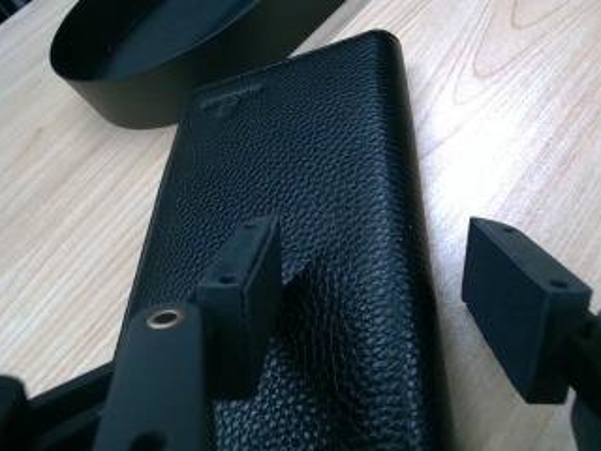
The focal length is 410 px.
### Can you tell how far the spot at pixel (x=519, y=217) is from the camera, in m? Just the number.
0.115

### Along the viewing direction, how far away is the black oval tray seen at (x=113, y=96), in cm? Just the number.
20.0

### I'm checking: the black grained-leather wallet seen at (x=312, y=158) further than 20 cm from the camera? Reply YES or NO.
NO.

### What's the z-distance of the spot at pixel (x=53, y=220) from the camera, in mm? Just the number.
204

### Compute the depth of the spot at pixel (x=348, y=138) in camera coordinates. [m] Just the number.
0.132

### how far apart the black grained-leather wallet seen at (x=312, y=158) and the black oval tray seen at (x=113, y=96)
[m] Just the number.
0.120

